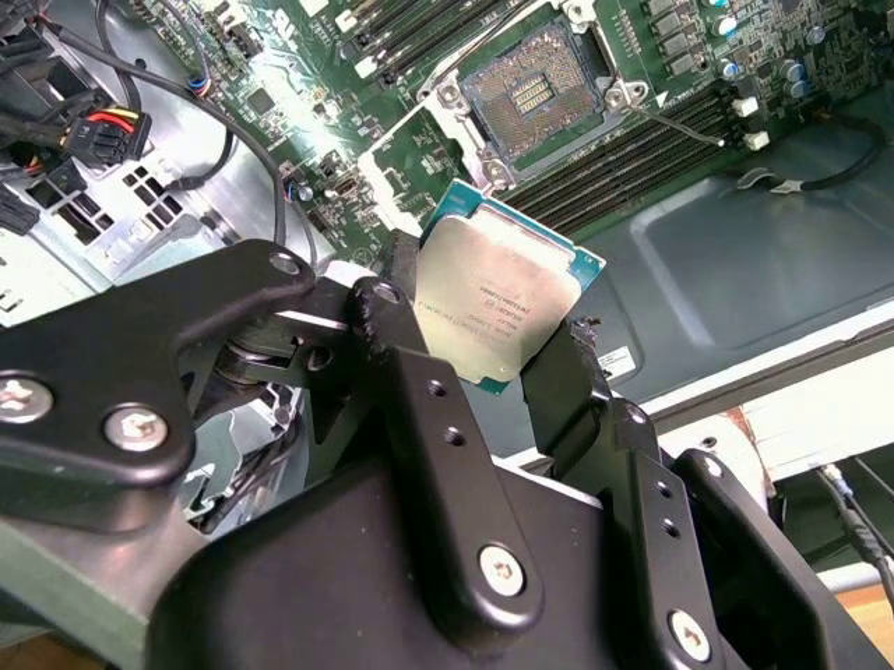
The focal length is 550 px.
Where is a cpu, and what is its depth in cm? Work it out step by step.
Location: (496, 299)
Endpoints: (418, 255), (555, 330)
Span in pixels = √((555 − 418)² + (330 − 255)²) = 156 px
Real span ≈ 4.1 cm
Depth = focal length × real span / span in pixels = 550 × 4.1 / 156 = 14.5 cm
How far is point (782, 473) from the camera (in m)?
0.483
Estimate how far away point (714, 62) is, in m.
0.273
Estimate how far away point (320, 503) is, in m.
0.067
